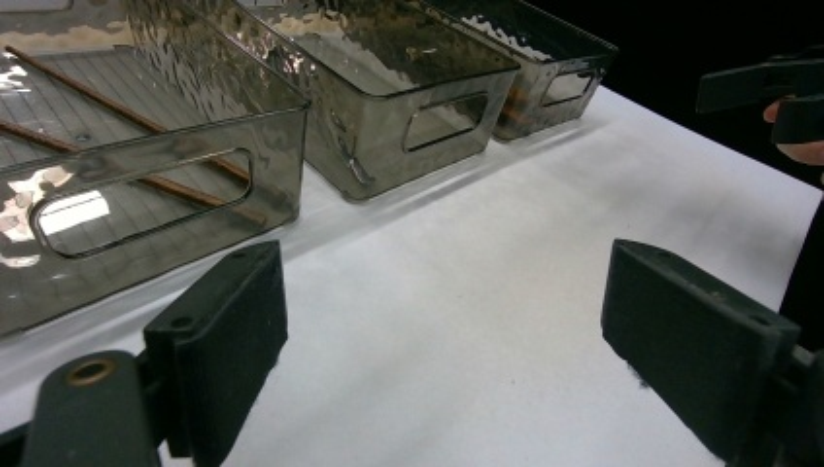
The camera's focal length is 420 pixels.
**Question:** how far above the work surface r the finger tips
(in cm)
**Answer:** 9.9 centimetres

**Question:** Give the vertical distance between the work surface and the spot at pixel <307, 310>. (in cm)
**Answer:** 0.0 centimetres

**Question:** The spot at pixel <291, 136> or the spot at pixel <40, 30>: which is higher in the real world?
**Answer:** the spot at pixel <291, 136>

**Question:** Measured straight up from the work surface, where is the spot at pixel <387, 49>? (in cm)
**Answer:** 2.7 centimetres

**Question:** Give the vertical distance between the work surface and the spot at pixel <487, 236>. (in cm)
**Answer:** 0.0 centimetres

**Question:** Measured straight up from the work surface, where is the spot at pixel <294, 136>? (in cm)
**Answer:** 6.1 centimetres

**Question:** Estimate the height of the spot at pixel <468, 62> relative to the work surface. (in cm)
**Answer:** 5.9 centimetres

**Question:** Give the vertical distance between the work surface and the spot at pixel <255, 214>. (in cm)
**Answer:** 1.9 centimetres

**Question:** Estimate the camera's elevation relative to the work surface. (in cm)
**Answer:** 17.8 centimetres

